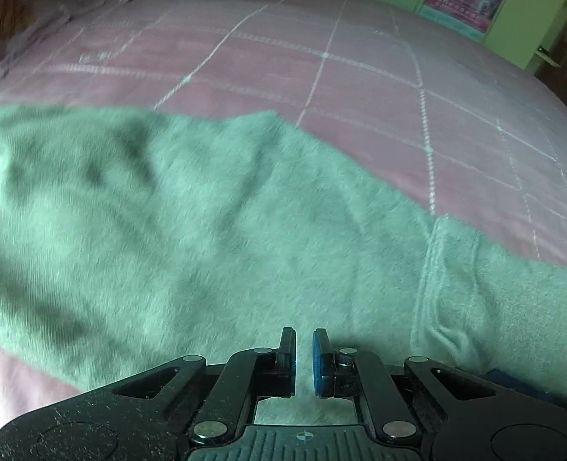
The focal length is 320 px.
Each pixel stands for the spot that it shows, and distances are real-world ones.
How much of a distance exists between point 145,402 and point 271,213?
192mm

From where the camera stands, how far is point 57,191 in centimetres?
21.8

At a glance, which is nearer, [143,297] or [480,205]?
[143,297]

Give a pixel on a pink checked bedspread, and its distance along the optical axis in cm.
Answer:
(348, 68), 45.6 cm

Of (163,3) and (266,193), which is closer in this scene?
(266,193)

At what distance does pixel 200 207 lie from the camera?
0.787 feet

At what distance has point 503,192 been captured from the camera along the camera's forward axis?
1.142ft

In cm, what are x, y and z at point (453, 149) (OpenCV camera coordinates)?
(21.9, -11.1, 37.6)

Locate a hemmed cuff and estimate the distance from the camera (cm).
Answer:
[455, 288], 23.7 cm

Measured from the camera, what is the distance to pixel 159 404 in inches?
2.54

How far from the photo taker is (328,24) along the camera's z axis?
605 millimetres

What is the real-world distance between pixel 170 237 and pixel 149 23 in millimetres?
506

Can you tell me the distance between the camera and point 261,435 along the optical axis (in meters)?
0.057

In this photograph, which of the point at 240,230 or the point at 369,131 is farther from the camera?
the point at 369,131

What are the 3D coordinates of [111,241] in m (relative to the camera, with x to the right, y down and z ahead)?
(-0.123, 0.006, 0.208)

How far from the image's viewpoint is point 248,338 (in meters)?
0.189

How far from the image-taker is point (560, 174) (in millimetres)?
445

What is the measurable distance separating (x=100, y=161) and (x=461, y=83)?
668mm

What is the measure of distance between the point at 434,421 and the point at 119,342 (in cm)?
17.6
